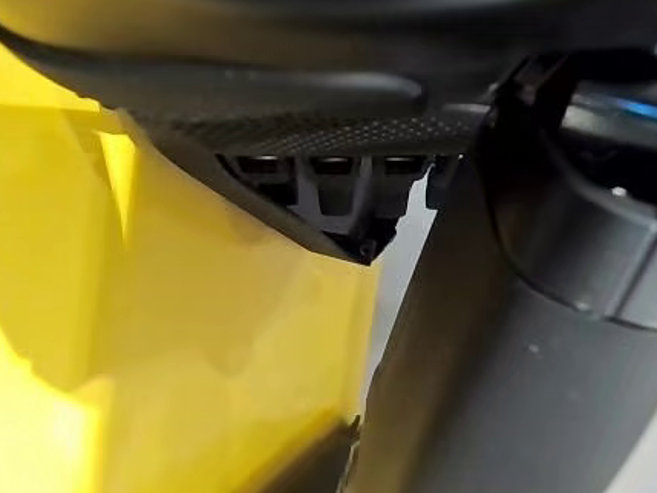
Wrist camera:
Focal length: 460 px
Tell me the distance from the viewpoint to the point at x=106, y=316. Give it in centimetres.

Around 13.2 centimetres

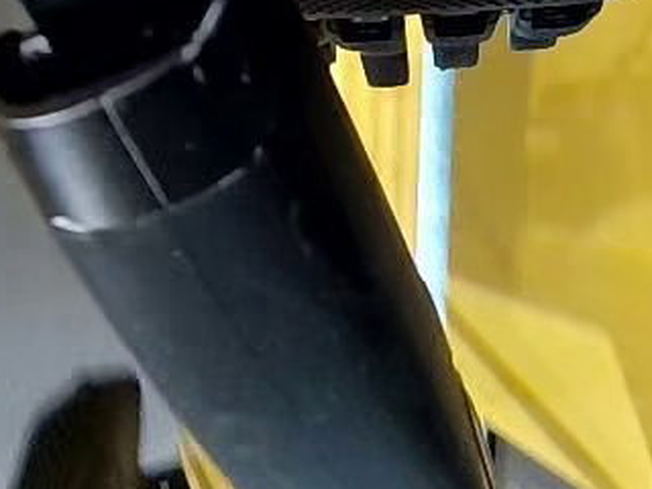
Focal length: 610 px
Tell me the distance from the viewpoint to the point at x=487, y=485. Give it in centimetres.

Around 9.6 centimetres

